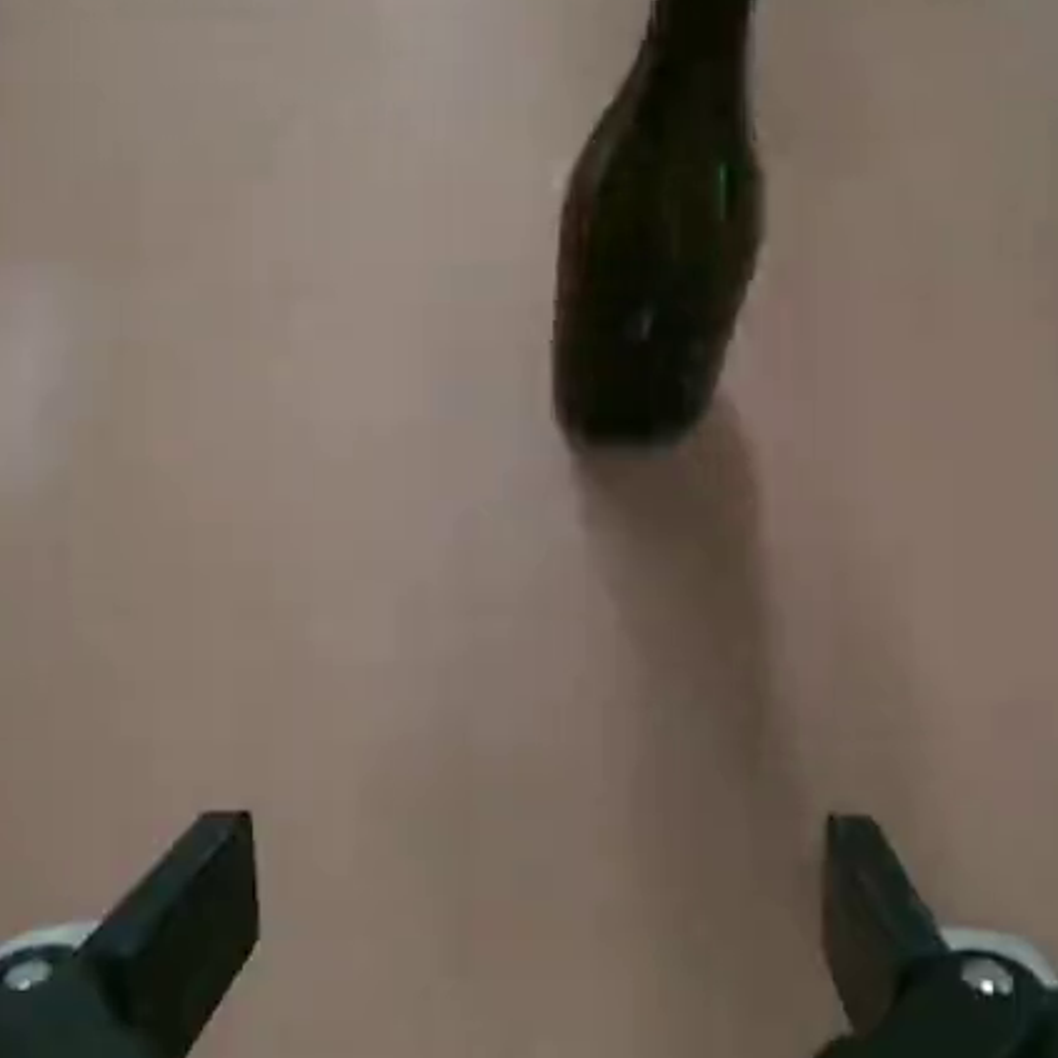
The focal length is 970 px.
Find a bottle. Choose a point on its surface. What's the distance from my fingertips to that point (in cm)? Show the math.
Where the fingertips would meet: pixel (545, 829), depth ≈ 15.6 cm
Bottle: pixel (661, 198), depth ≈ 37.1 cm
Ahead = object depth − fingertip depth = 37.1 − 15.6 = 21.5 cm
Right of the fingertips ≈ 3.3 cm
Down from the fingertips ≈ -17.1 cm
Straight-line distance = √(ahead² + right² + down²) = √(21.5² + 3.3² + (-17.1)²) = 27.7 cm
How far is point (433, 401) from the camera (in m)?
0.501
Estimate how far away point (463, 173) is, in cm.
56.2
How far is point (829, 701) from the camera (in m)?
0.456
